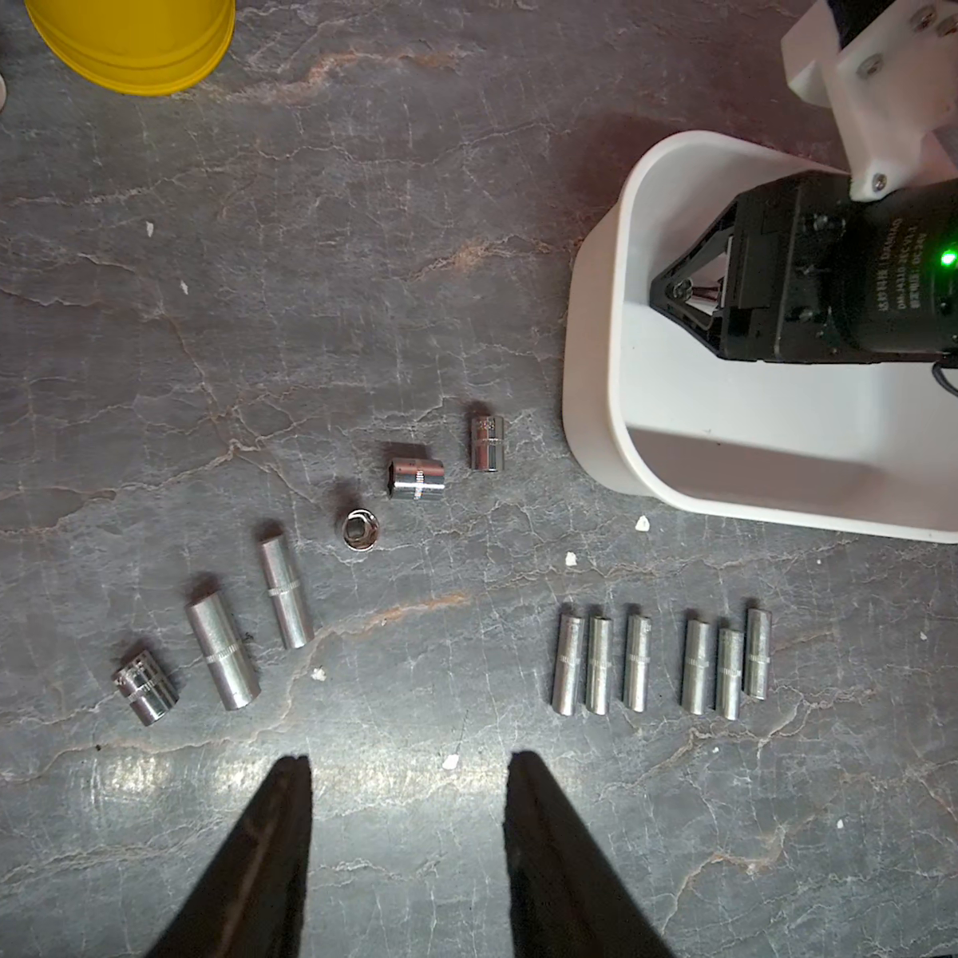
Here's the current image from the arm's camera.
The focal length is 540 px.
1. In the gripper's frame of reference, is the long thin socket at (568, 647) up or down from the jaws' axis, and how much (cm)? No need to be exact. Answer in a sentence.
Move 11cm down.
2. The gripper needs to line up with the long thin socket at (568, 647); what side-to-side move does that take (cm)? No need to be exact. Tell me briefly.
8cm right, approximately.
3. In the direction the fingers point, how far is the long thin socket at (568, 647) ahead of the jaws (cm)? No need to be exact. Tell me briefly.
Close to 15cm.
